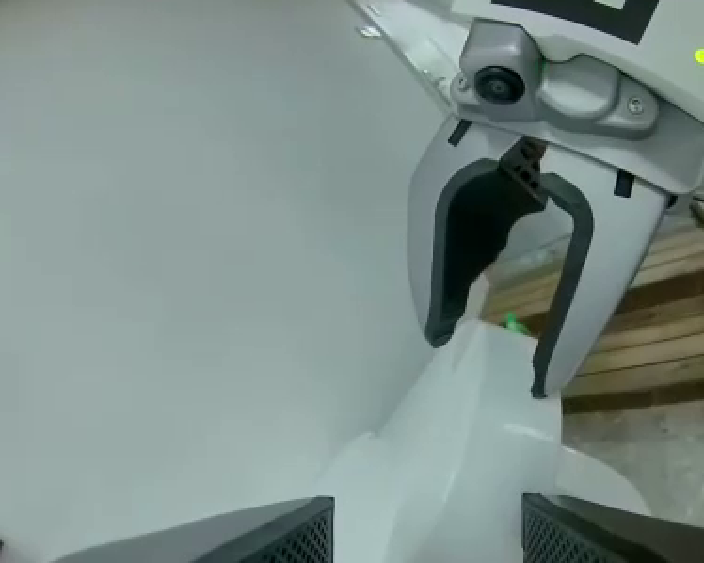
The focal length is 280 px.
The image puts the spot at <401, 136> at a depth of 143.5 cm.
The distance between the lens and the spot at <364, 379> is 80.0 cm.
Between the spot at <420, 368> and the spot at <226, 298>, the greater distance from the camera belongs to the spot at <420, 368>.
The distance from the camera to the spot at <356, 326> is 86.2 cm.
distance from the spot at <420, 368> to the spot at <364, 379> is roughly 24.4 cm
For the spot at <332, 240> versus the spot at <290, 373>, the deeper object is the spot at <332, 240>.
